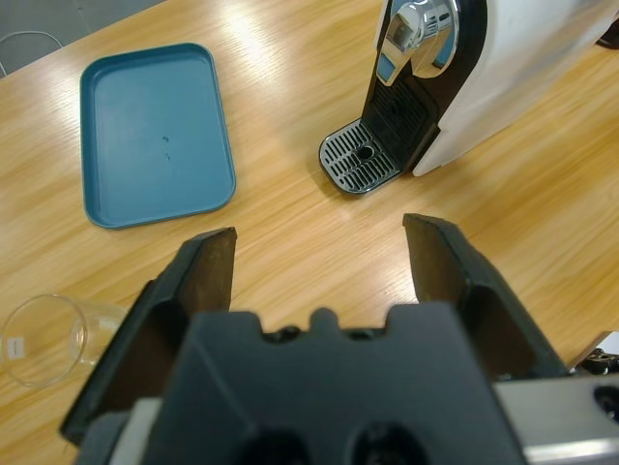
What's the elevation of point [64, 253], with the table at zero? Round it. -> ~0.00 m
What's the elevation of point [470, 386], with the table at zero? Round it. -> ~0.27 m
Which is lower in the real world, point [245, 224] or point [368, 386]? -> Point [245, 224]
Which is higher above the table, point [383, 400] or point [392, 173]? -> Point [383, 400]
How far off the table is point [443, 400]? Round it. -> ~0.27 m
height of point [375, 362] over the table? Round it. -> ~0.27 m
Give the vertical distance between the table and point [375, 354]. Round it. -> ~0.27 m
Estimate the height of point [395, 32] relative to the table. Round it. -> ~0.16 m
